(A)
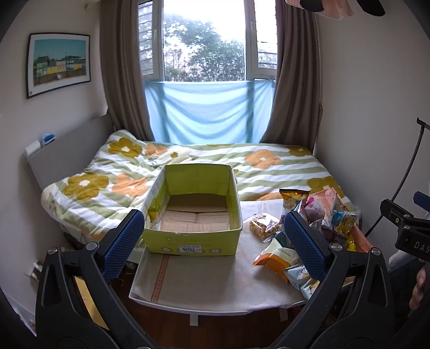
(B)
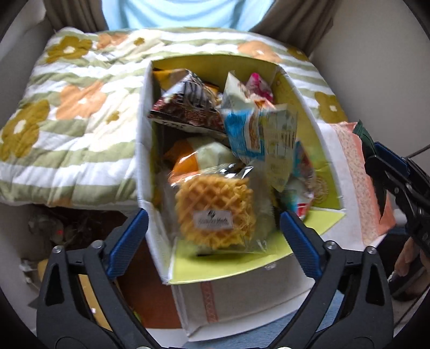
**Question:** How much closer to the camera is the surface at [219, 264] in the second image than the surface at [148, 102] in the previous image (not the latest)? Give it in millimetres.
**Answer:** 1409 mm.

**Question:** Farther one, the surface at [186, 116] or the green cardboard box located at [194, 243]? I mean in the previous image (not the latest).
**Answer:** The surface at [186, 116].

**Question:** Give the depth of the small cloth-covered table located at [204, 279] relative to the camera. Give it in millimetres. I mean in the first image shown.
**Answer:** 361 mm.

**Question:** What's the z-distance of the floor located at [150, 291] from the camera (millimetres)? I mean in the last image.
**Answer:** 683 mm.

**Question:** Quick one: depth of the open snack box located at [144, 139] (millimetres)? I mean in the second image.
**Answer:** 184 mm.

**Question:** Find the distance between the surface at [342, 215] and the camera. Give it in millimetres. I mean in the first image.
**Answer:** 389 mm.

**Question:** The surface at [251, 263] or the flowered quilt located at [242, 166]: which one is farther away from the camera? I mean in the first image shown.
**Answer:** The flowered quilt located at [242, 166].

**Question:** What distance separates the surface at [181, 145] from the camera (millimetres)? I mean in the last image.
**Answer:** 243 mm.

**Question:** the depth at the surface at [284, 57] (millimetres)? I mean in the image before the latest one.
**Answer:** 1205 mm.

